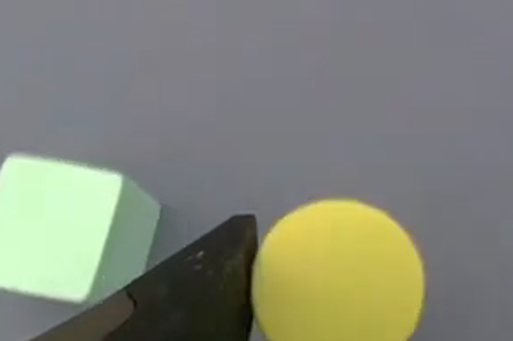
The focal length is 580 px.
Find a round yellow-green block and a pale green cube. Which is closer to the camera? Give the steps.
Round yellow-green block: pixel (338, 287), depth ≈ 9.0 cm
Pale green cube: pixel (53, 228), depth ≈ 13.0 cm
Compare the depths: 9.0 < 13.0
Closer: round yellow-green block
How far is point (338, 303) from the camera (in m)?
0.089
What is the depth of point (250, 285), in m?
0.096
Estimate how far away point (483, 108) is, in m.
0.157
